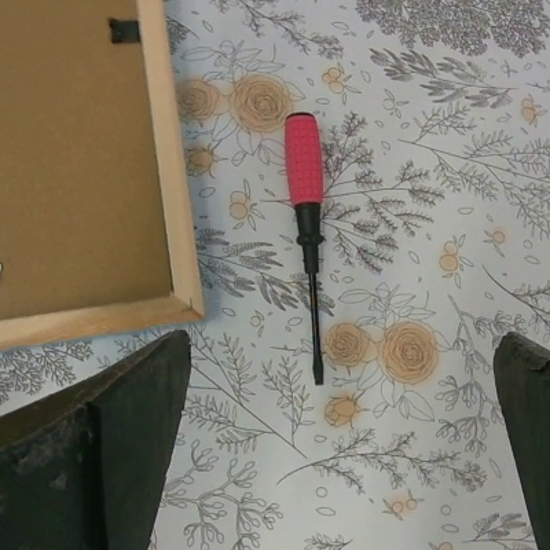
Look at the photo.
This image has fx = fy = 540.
fingertips → the red-handled screwdriver at (x=300, y=129) (inches): 8.0
